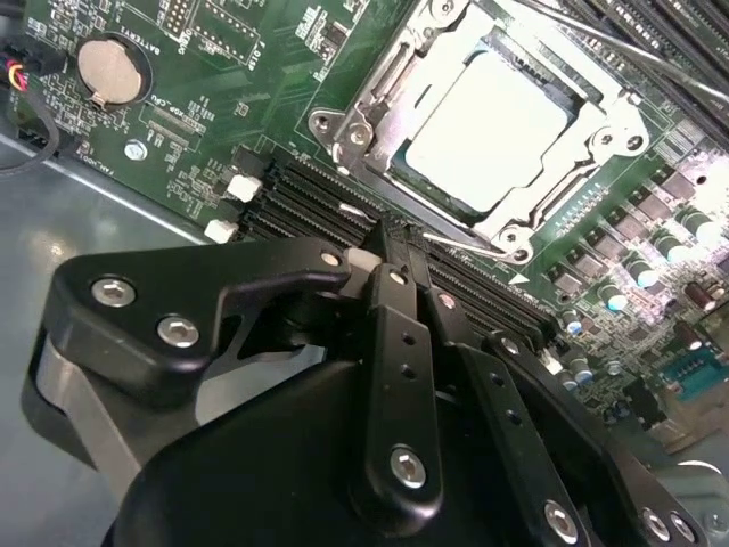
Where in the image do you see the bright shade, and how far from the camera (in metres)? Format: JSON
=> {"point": null, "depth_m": null}
Where in the image can you see the silvery cpu cover? Format: JSON
=> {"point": [598, 132]}
What distance separates the green motherboard at (216, 101) from the camera? (Unit: metres) Format: JSON
=> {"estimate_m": 0.154}
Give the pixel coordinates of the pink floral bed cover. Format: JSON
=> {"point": null}
